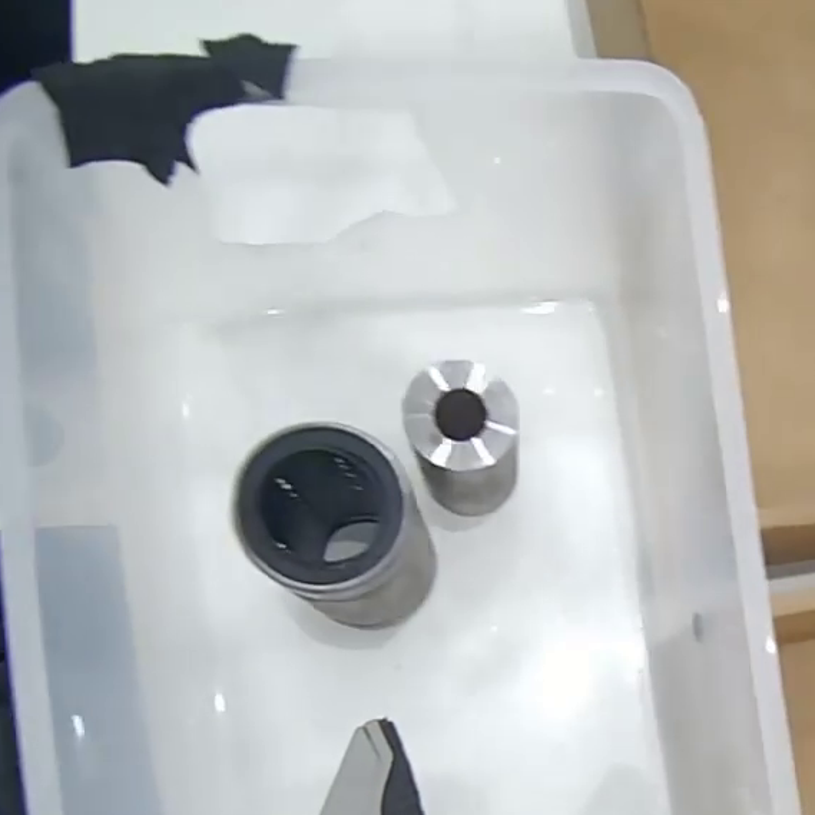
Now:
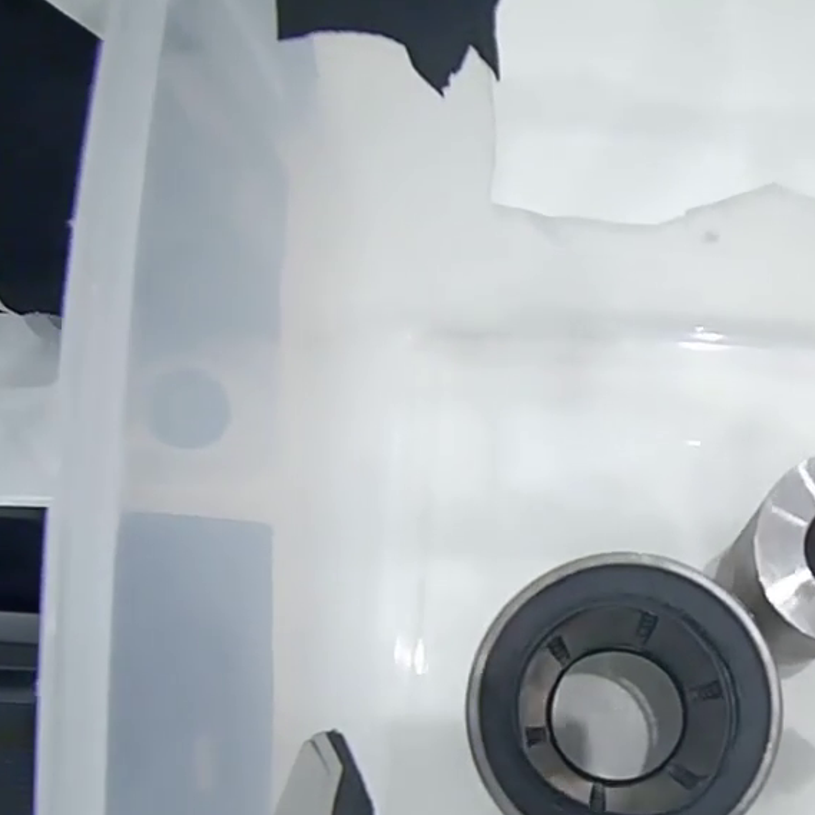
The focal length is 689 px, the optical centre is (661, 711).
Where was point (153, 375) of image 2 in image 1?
[27, 351]
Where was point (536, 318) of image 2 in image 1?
[271, 311]
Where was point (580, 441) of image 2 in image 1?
[314, 388]
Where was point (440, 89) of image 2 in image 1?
[166, 183]
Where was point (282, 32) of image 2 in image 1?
[71, 163]
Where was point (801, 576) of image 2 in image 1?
[433, 434]
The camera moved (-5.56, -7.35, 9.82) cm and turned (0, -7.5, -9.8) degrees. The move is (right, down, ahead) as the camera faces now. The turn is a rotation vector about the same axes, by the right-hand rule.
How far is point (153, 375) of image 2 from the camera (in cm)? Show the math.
Same point in image 1: (27, 351)
Lens distortion: too large to triangulate
Depth by eye ≈ 8.8 cm
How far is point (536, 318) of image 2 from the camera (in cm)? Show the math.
Same point in image 1: (271, 311)
Lens distortion: too large to triangulate
Depth by eye ≈ 17.9 cm
